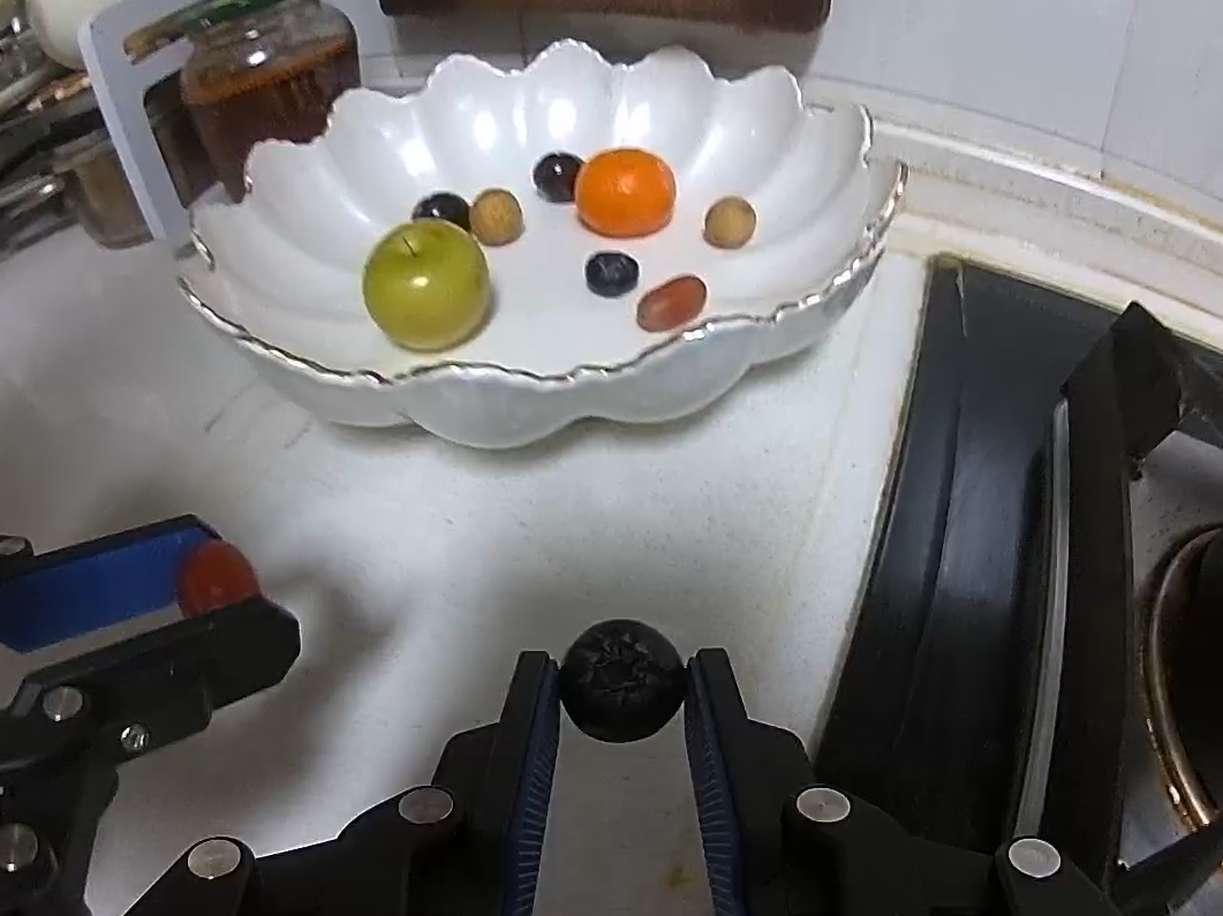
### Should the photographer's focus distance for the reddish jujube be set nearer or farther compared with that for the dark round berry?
Farther

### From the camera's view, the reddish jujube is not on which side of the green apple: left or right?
Left

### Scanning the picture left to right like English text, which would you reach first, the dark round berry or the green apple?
The green apple

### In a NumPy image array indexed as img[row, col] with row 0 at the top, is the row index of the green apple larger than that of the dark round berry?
No

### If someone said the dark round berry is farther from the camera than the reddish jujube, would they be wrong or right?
Wrong

